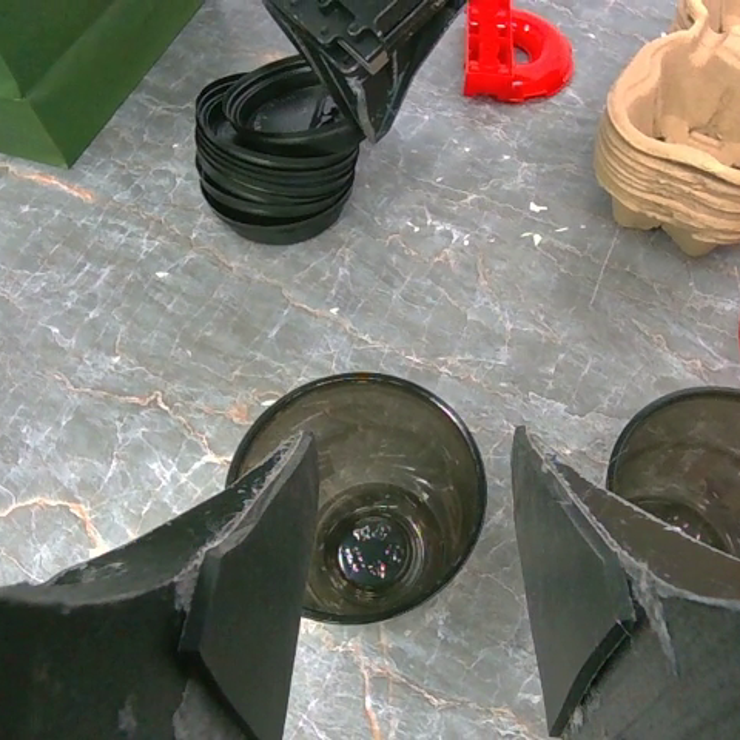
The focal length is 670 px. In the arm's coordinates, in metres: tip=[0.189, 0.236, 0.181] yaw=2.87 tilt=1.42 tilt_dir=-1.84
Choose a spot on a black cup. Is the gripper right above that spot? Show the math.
Black cup: at (403, 484)
Where the gripper would land: (419, 605)
Error right in the picture ≈ -0.008 m
Error up in the picture ≈ 0.050 m
Picture right, in the arm's axes = (cos(yaw), sin(yaw)) = (cos(2.87), sin(2.87)) = (-0.963, 0.268)
Picture up, in the arm's axes = (-sin(yaw), cos(yaw)) = (-0.268, -0.963)
Move = error right · picture right + error up · picture up = -0.008 · (-0.963, 0.268) + 0.050 · (-0.268, -0.963) = (-0.006, -0.050) m
Target = tip + move = (0.189, 0.236) + (-0.006, -0.050) = (0.183, 0.186) m
Length of the move = √((-0.006)² + (-0.050)²) = 0.050 m
Lined up (within 0.02 m)? 0.050 ≥ 0.02, so no
